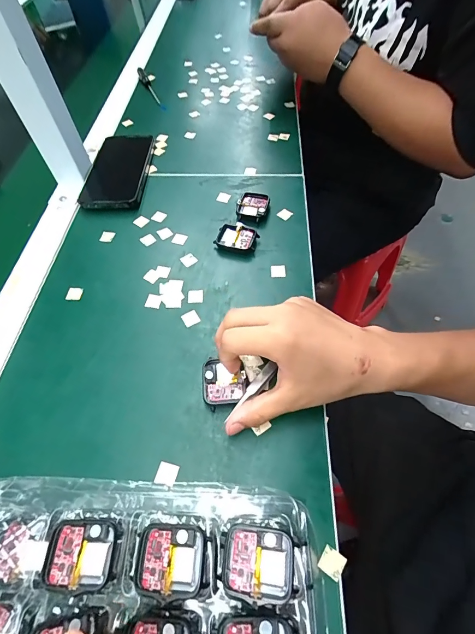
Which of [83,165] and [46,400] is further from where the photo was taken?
[83,165]

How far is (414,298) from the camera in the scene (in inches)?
52.80

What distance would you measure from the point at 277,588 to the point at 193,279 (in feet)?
0.895

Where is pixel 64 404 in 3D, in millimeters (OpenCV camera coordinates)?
(-154, 77, 292)

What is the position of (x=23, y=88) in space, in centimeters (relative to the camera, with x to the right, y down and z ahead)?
(-23.1, -24.6, 35.4)

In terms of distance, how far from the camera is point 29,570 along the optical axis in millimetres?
214

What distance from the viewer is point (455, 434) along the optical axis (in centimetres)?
44.6

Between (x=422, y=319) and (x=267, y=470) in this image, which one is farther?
(x=422, y=319)

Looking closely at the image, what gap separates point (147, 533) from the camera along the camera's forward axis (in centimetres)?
21.6

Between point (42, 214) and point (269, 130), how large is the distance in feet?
1.177

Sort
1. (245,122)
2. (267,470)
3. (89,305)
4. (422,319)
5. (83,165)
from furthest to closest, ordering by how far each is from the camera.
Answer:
(422,319) > (245,122) > (83,165) > (89,305) > (267,470)

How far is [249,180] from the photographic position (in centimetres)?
44.9

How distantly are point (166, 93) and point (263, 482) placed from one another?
64.5cm

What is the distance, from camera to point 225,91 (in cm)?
58.9

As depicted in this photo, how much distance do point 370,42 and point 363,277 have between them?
55.1 cm

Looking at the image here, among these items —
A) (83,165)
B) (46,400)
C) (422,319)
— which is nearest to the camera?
(46,400)

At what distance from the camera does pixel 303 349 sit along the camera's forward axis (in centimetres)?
24.2

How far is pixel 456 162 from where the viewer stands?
0.493 metres

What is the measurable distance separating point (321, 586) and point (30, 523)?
0.203 meters

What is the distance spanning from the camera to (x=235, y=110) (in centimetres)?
55.5

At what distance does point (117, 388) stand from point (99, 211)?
241mm

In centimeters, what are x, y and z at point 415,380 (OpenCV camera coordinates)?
(15.1, 5.4, 28.0)

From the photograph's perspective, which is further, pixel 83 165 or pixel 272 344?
pixel 83 165
